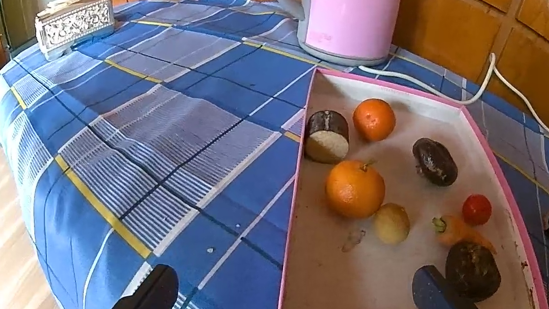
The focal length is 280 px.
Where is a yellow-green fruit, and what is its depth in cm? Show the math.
Pixel: (389, 220)
Edges: (383, 204), (399, 242)
Apparent size = √((399 - 383)² + (242 - 204)²) = 41 px
Actual size ≈ 2.6 cm
Distance = focal length · actual size / apparent size = 280 · 2.6 / 41 = 17.8 cm
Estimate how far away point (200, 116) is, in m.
0.253
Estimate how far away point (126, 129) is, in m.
0.230
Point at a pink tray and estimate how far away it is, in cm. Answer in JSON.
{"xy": [346, 307], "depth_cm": 14.9}
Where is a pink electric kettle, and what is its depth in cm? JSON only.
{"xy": [346, 13], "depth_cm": 31.1}
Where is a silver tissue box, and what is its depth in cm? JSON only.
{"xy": [81, 19], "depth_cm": 35.2}
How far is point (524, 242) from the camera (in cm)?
16.2
